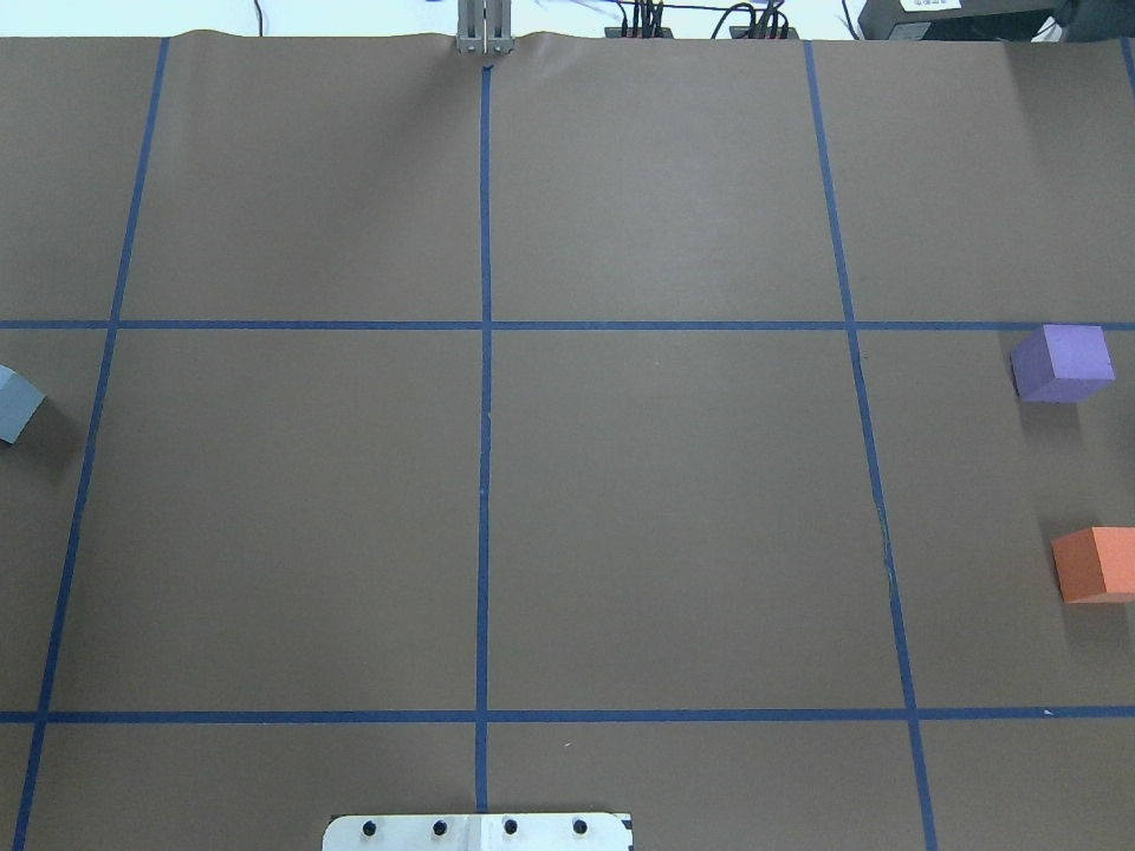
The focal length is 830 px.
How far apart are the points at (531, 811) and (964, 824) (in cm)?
38.4
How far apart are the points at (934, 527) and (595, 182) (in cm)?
52.6
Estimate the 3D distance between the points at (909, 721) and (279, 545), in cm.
61.7
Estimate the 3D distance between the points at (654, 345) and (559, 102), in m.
0.346
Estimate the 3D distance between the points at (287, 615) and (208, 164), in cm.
53.9
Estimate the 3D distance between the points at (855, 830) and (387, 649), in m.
0.447
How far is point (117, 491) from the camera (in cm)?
82.9
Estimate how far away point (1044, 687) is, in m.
0.775
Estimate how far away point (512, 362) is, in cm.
88.6
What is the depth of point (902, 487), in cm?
84.0
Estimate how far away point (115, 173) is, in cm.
97.2
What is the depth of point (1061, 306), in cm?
91.8
